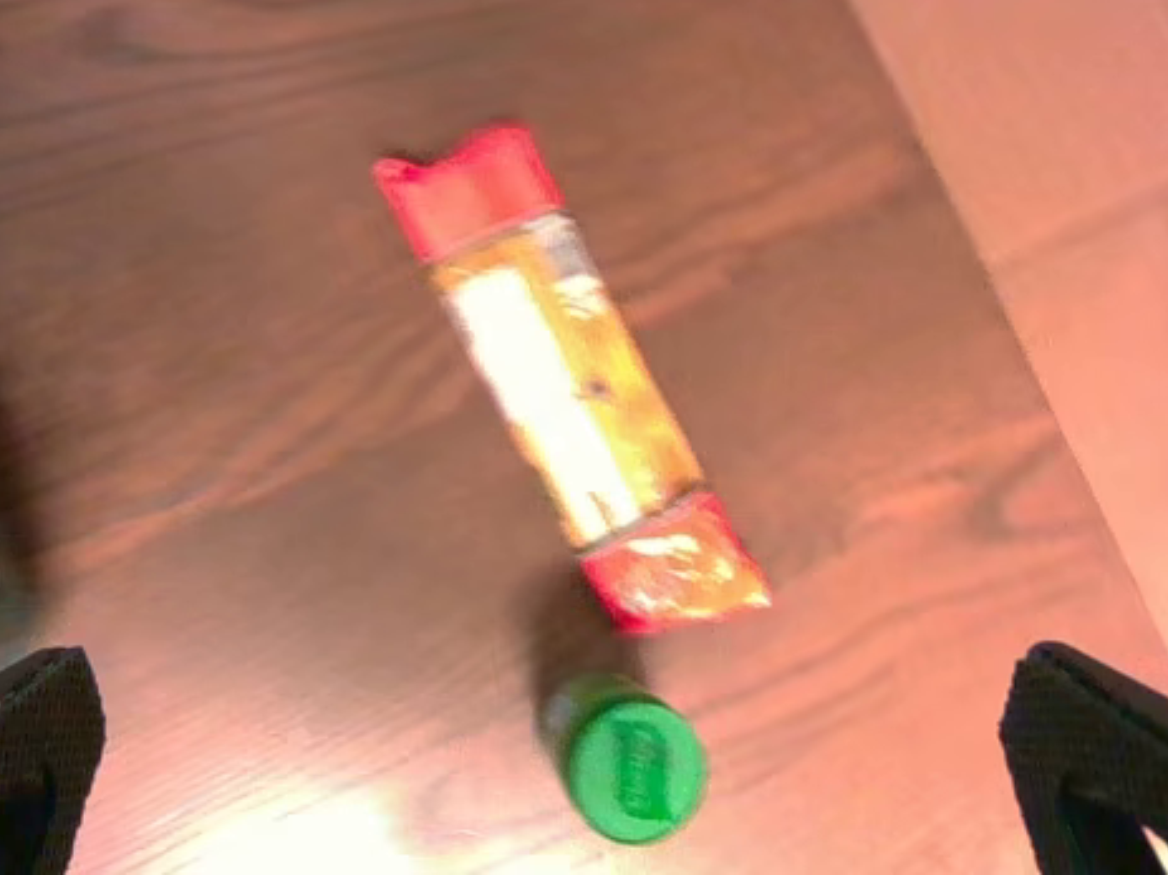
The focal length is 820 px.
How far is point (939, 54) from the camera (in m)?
0.520
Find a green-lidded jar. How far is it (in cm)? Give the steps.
Location: (624, 745)
Edge pixels: (567, 784), (686, 724)
Span in the image = sqrt((686 - 567)^2 + (784 - 724)^2) = 133 px
True span: about 6.3 cm
Depth = focal length * true span / span in the image = 820 * 6.3 / 133 = 38.8 cm
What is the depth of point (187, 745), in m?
0.426
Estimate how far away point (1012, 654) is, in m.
0.528
